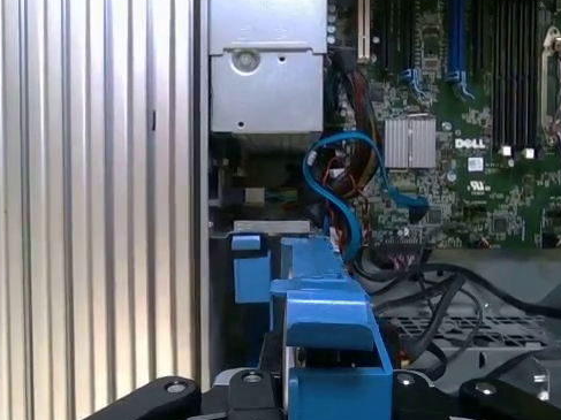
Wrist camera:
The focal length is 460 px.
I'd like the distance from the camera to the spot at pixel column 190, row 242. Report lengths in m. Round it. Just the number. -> 0.42
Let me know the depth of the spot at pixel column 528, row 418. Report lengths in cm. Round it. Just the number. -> 10
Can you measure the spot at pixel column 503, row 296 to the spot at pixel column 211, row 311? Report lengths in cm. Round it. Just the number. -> 27
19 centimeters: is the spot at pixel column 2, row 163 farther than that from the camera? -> yep
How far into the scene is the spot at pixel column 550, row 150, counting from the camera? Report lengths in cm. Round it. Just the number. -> 40
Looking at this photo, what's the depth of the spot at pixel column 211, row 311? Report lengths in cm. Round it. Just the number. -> 27
